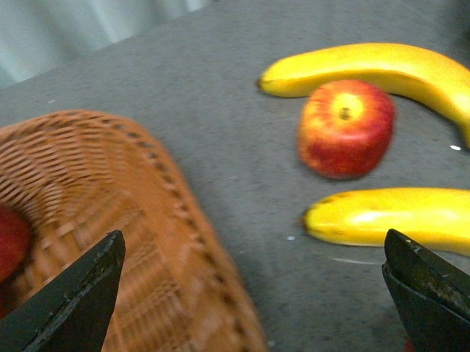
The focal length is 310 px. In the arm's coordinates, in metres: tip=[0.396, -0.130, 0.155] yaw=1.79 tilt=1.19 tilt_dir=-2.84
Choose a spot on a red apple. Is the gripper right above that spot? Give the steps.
Red apple: pixel (0, 231)
Where the gripper would land: (271, 322)
Offset right in the picture ≈ -0.183 m
Offset up in the picture ≈ 0.053 m
Picture right, in the arm's axes = (cos(yaw), sin(yaw)) = (cos(1.79), sin(1.79)) = (-0.217, 0.976)
Picture up, in the arm's axes = (-sin(yaw), cos(yaw)) = (-0.976, -0.217)
Move = offset right · picture right + offset up · picture up = -0.183 · (-0.217, 0.976) + 0.053 · (-0.976, -0.217) = (-0.012, -0.190) m
New position = tip + move = (0.396, -0.130) + (-0.012, -0.190) = (0.384, -0.320) m
Length of the move = √((-0.012)² + (-0.190)²) = 0.190 m
Lined up (within 0.02 m)? 0.190 ≥ 0.02, so no
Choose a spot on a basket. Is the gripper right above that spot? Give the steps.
Basket: pixel (85, 173)
Where the gripper would land: (271, 322)
Offset right in the picture ≈ -0.152 m
Offset up in the picture ≈ 0.122 m
Picture right, in the arm's axes = (cos(yaw), sin(yaw)) = (cos(1.79), sin(1.79)) = (-0.217, 0.976)
Picture up, in the arm's axes = (-sin(yaw), cos(yaw)) = (-0.976, -0.217)
Move = offset right · picture right + offset up · picture up = -0.152 · (-0.217, 0.976) + 0.122 · (-0.976, -0.217) = (-0.086, -0.175) m
New position = tip + move = (0.396, -0.130) + (-0.086, -0.175) = (0.310, -0.305) m
Length of the move = √((-0.086)² + (-0.175)²) = 0.195 m
Lined up (within 0.02 m)? 0.195 ≥ 0.02, so no
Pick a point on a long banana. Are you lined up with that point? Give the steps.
Long banana: pixel (419, 74)
Where the gripper would land: (271, 322)
Offset right in the picture ≈ 0.142 m
Offset up in the picture ≈ 0.176 m
Picture right, in the arm's axes = (cos(yaw), sin(yaw)) = (cos(1.79), sin(1.79)) = (-0.217, 0.976)
Picture up, in the arm's axes = (-sin(yaw), cos(yaw)) = (-0.976, -0.217)
Move = offset right · picture right + offset up · picture up = 0.142 · (-0.217, 0.976) + 0.176 · (-0.976, -0.217) = (-0.203, 0.100) m
New position = tip + move = (0.396, -0.130) + (-0.203, 0.100) = (0.193, -0.030) m
Length of the move = √((-0.203)² + 0.100²) = 0.226 m
Lined up (within 0.02 m)? 0.226 ≥ 0.02, so no
